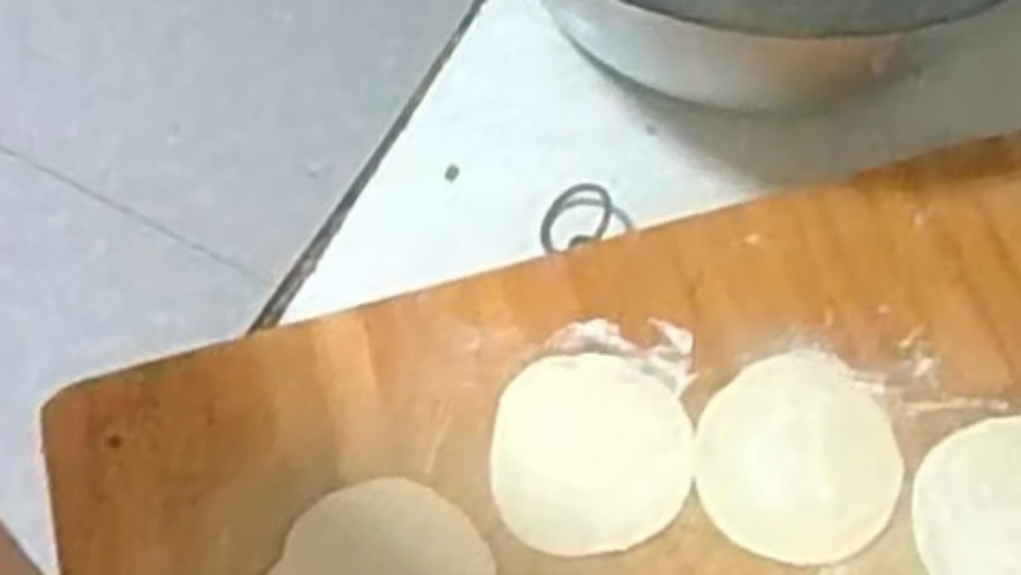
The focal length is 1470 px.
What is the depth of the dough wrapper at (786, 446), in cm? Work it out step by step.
Edge pixels: (801, 350), (802, 569)
True span ≈ 7.1 cm
Apparent span = sqrt((802 - 801)^2 + (569 - 350)^2) = 219 px
Distance from the camera = focal length * true span / apparent span = 1470 * 7.1 / 219 = 47.7 cm
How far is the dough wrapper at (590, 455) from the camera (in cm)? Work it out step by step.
Edge pixels: (590, 352), (590, 558)
True span ≈ 6.7 cm
Apparent span = 558 - 352 = 206 px
Distance from the camera = focal length * true span / apparent span = 1470 * 6.7 / 206 = 47.8 cm
